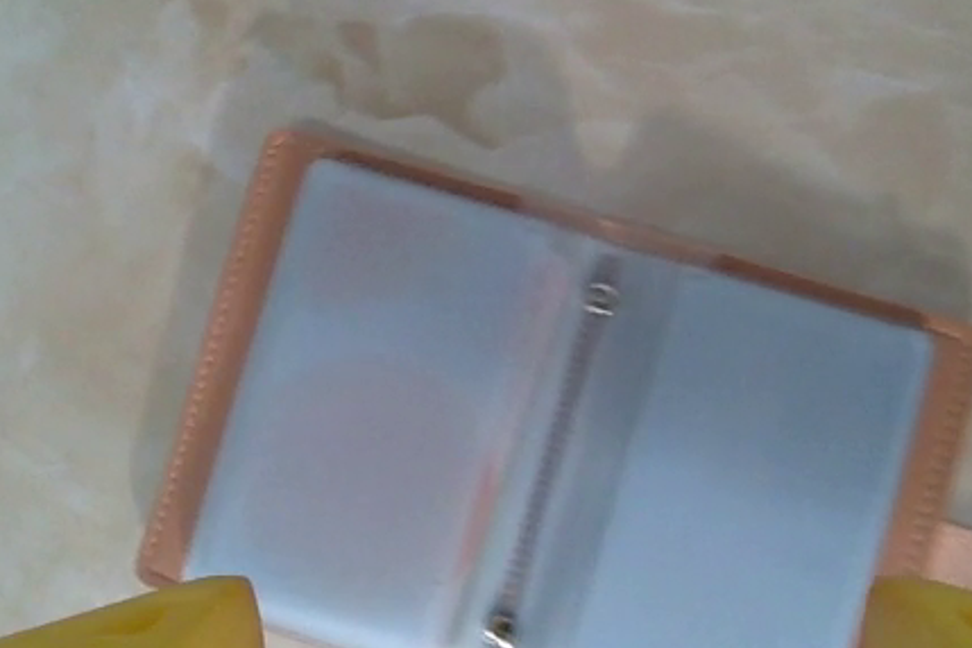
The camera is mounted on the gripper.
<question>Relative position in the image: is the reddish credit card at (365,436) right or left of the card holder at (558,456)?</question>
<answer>left</answer>
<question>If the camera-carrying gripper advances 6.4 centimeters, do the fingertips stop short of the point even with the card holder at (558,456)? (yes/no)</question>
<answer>Yes</answer>
